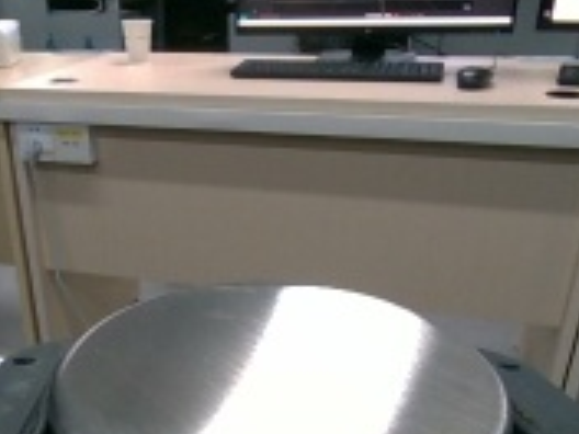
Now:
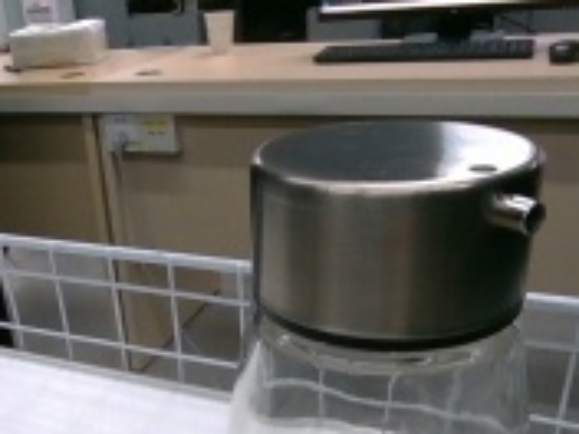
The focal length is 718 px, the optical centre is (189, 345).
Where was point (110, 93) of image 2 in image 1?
[22, 101]
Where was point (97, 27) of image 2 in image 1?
[10, 30]
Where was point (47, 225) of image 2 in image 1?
out of view
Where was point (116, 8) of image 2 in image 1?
[36, 3]
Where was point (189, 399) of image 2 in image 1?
out of view
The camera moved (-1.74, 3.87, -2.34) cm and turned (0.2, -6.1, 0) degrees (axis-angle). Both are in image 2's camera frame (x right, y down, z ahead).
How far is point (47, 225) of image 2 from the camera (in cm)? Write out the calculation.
In image 1: out of view, so can't triangulate
Estimated depth ~ 181.6 cm
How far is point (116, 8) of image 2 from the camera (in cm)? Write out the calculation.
In image 1: (36, 3)
Lens distortion: small
With the camera's turn undone = (36, 3) rotated by (-0.2, 6.1, 0) degrees = (115, 12)
Disparity in y = 12 - 8 = 4 px, too small to triangulate
Estimated depth ~ 449.3 cm
